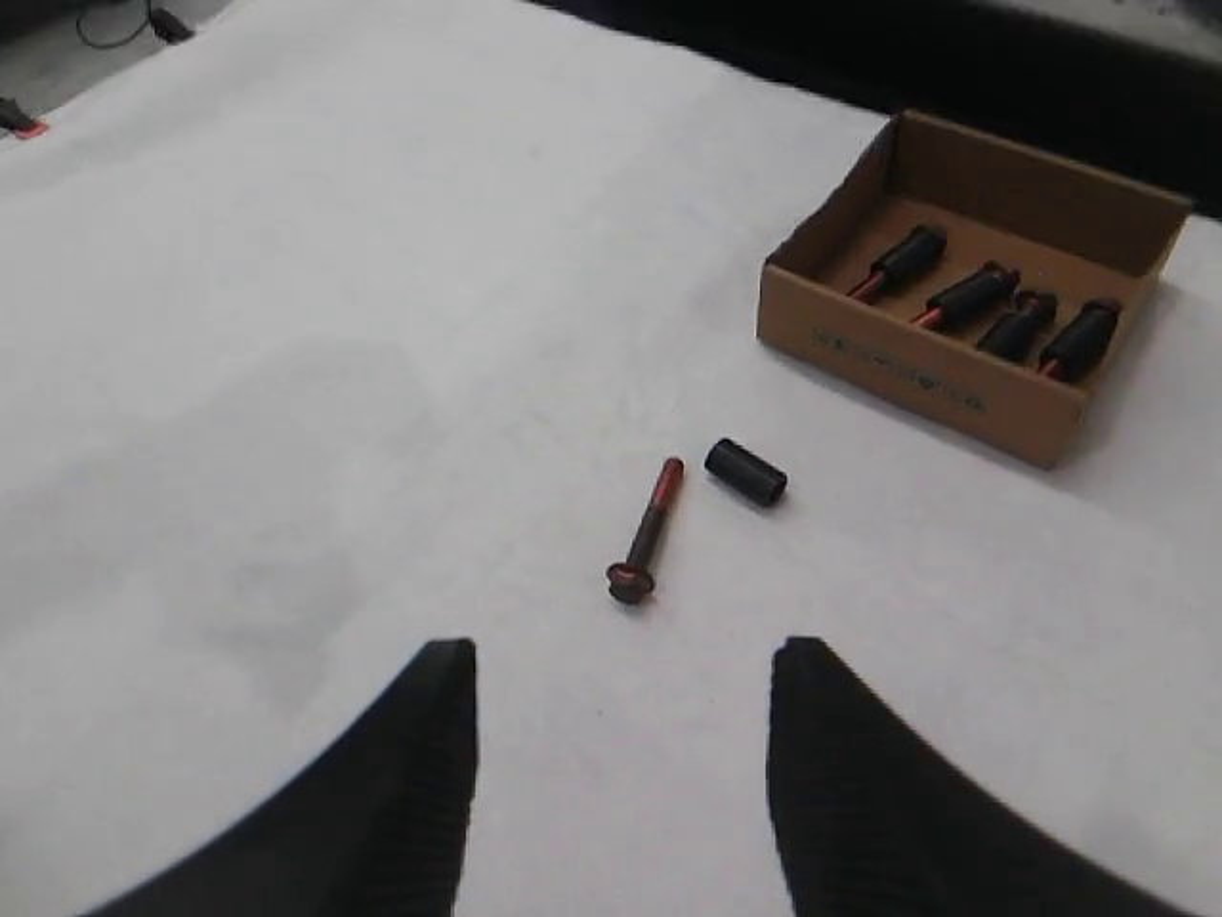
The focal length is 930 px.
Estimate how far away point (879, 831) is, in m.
0.079
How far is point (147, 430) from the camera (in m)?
0.442
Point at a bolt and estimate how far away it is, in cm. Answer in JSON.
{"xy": [648, 530], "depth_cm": 37.6}
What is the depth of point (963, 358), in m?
0.383
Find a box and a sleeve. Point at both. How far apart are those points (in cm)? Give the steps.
Box: pixel (919, 373), depth ≈ 40.3 cm
Sleeve: pixel (745, 476), depth ≈ 38.6 cm
Offset across the image ≈ 8.9 cm
Depth offset = 40.3 − 38.6 = 1.7 cm
Distance = √(offset across the image² + depth offset²) = √(8.9² + 1.7²) = 9.1 cm
